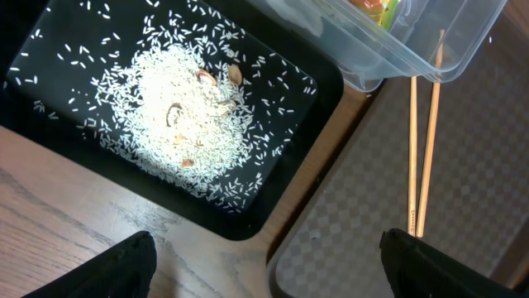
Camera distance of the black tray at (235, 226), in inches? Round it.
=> About 11 inches
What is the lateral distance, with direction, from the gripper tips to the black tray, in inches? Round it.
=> Left: 1 inch
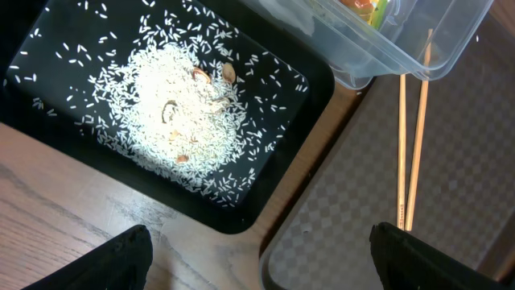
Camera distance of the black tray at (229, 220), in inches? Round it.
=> About 11 inches
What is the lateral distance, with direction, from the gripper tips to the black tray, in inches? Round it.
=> Left: 1 inch
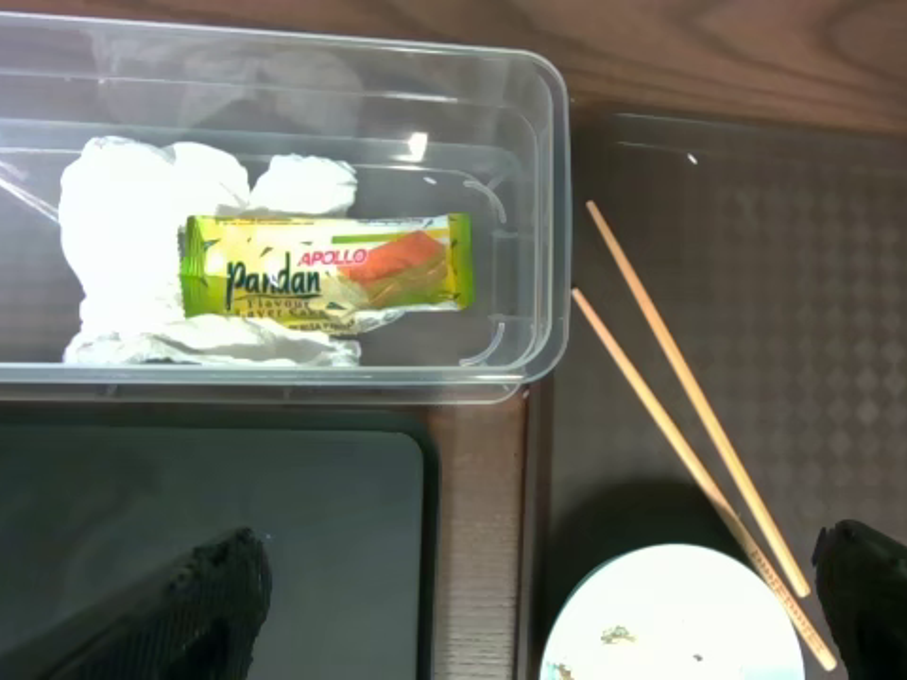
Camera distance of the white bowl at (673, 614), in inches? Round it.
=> About 12 inches
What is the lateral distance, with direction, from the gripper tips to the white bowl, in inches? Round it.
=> Right: 3 inches
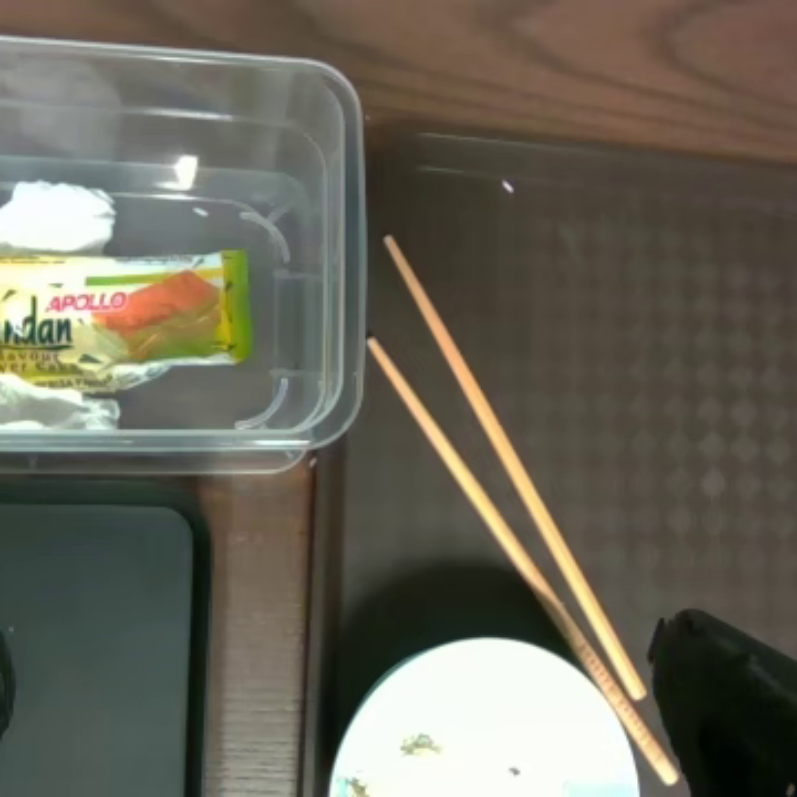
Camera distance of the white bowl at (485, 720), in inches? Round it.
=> About 12 inches
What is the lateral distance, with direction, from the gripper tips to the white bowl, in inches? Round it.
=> Right: 3 inches
